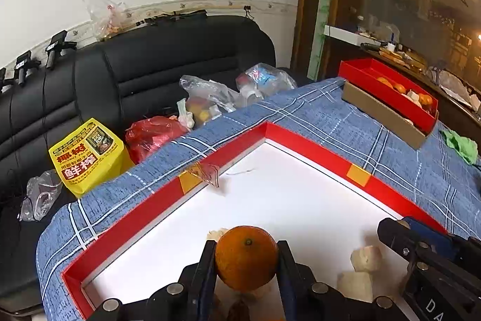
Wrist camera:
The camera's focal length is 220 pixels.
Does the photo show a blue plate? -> Nope.
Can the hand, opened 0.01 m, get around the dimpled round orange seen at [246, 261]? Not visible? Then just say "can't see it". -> Nope.
